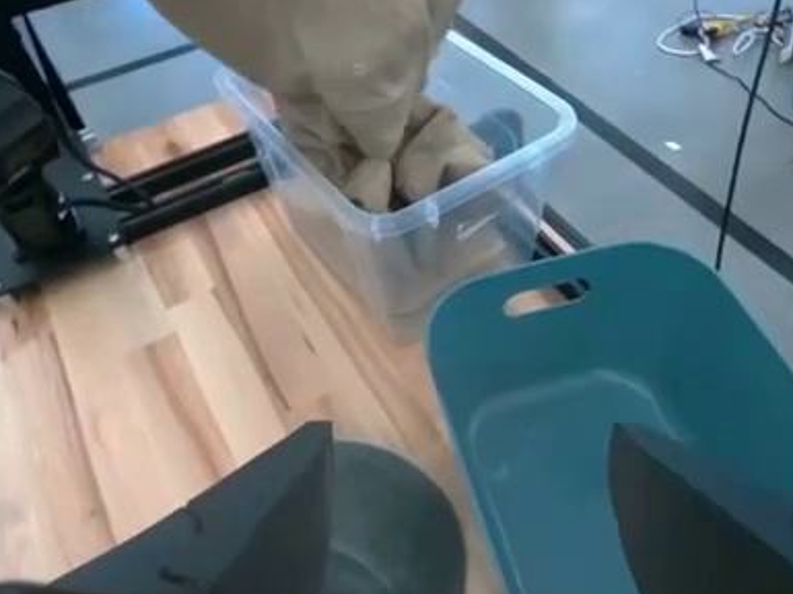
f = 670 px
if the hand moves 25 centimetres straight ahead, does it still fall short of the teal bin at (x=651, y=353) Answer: yep
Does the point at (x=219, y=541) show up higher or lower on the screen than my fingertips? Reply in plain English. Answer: The point at (x=219, y=541) is lower in the picture.
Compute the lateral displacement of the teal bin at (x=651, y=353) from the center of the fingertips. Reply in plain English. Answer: From here, 15.6 centimetres to the right.
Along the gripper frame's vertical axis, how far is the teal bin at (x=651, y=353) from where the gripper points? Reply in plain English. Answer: It's 12.3 centimetres down.
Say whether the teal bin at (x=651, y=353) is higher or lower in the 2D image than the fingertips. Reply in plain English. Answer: In the 2D image, the teal bin at (x=651, y=353) appears higher than the fingertips.
